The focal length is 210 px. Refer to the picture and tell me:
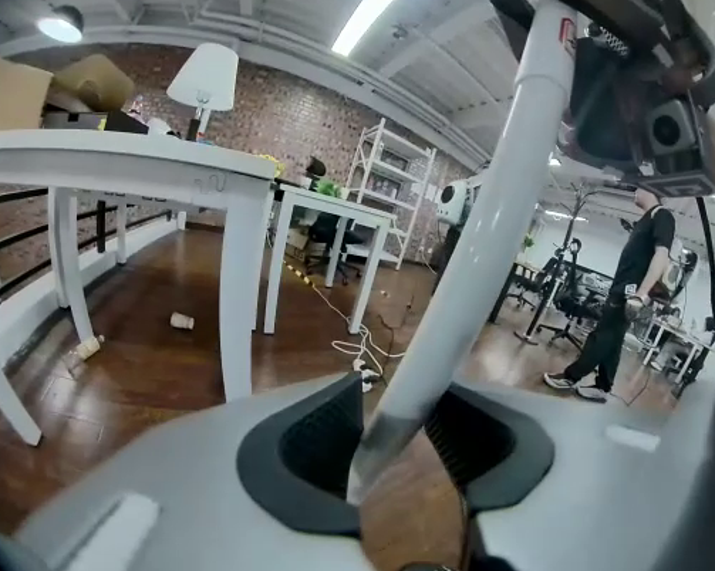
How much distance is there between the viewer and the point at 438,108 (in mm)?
3013

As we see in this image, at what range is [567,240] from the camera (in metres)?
1.540

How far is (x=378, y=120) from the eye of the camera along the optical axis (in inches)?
114.68

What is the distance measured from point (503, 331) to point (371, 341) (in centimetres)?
161.4

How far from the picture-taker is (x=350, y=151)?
9.835 ft

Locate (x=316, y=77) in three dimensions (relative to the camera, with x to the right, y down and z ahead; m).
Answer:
(-0.705, -2.963, 2.317)

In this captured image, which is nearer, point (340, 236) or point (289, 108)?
point (340, 236)

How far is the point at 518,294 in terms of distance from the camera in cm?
357.4

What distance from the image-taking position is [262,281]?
173.6 cm

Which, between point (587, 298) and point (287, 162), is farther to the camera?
point (287, 162)

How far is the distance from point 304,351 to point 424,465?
2.464 ft

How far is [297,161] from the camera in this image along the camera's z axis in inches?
109.89

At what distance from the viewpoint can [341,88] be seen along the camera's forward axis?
8.235ft

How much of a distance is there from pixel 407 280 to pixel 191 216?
3.155m

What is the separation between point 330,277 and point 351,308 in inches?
17.59

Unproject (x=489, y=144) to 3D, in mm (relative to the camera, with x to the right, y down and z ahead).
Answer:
(2612, -2876, 3312)

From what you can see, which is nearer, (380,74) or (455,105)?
(380,74)
